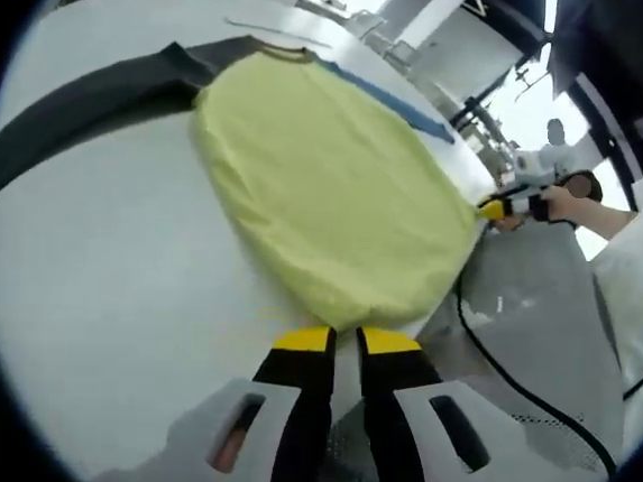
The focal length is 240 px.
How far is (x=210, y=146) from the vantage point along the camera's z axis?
0.146 m

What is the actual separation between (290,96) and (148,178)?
7.24 inches

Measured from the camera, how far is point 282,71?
0.258 m

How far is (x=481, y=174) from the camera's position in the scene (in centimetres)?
57.1

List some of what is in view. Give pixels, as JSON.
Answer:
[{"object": "big white table", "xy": [99, 255]}, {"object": "black cable", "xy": [516, 385]}, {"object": "grey floor", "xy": [525, 300]}]

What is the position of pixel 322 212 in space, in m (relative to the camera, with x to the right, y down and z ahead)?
(0.001, -0.021, 0.174)

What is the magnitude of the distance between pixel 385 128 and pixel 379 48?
12.033ft

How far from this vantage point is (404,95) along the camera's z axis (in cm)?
53.8

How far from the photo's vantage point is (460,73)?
3.286 m

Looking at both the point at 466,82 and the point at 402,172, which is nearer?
the point at 402,172

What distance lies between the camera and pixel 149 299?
92 millimetres

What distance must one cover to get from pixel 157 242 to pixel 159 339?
5.0 cm

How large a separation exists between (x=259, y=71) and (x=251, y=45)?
8.9cm

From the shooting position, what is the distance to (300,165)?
18.5 cm

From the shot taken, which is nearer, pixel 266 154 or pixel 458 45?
pixel 266 154

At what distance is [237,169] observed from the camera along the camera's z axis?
15.0cm

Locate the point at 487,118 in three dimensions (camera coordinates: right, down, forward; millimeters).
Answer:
(632, -468, 659)

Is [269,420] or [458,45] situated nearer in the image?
[269,420]
